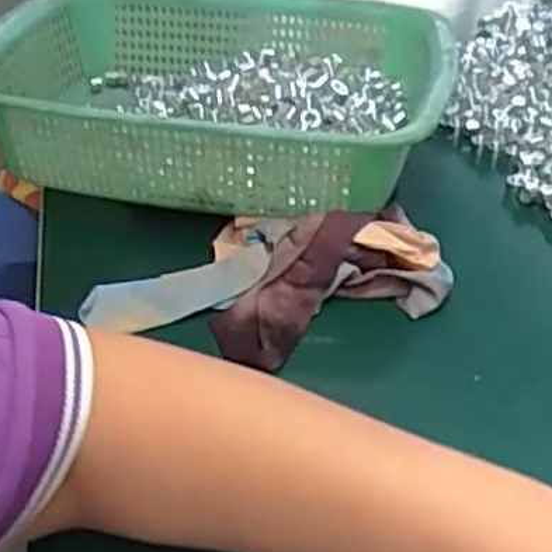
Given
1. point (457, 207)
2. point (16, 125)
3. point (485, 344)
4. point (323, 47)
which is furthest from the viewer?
point (323, 47)

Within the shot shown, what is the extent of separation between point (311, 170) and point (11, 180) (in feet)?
2.56

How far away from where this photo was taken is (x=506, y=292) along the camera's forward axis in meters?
0.51

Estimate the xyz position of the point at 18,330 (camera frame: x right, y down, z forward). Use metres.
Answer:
(-0.094, 0.020, 0.313)

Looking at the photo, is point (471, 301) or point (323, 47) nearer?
point (471, 301)

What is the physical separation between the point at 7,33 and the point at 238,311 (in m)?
0.27

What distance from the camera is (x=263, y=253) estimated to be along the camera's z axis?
19.89 inches

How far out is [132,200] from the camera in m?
0.56

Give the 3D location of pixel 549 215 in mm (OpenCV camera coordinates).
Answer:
(171, -37, 561)

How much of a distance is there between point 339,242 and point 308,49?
23.6 cm

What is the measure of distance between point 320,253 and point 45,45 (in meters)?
0.29

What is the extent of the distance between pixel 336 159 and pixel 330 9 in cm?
21.4

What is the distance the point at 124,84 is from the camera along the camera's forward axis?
698 mm

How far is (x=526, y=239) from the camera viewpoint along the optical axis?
56.0 cm

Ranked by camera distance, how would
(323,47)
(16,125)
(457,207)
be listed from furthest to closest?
1. (323,47)
2. (457,207)
3. (16,125)

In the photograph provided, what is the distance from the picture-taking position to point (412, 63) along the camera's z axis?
657 millimetres

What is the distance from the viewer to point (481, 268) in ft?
1.72

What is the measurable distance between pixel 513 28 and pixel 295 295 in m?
0.41

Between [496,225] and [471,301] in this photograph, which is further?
[496,225]

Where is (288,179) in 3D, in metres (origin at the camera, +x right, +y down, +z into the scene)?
(0.007, -0.056, 0.518)

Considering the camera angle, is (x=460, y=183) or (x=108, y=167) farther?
(x=460, y=183)

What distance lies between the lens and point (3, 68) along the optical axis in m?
0.61

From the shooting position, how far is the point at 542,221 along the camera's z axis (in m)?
0.56
